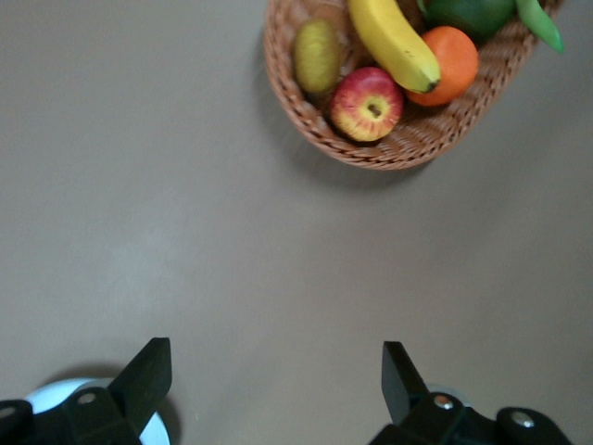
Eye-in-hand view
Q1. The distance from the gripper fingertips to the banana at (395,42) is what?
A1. roughly 11.7in

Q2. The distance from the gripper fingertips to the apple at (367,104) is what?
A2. roughly 10.6in

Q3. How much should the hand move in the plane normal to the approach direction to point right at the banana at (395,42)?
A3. 3.8in right, then 8.5in up

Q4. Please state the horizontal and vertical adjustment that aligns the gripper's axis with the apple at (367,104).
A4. 3.0in right, then 6.5in up

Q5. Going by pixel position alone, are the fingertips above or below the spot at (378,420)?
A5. above

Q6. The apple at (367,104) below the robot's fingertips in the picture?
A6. no

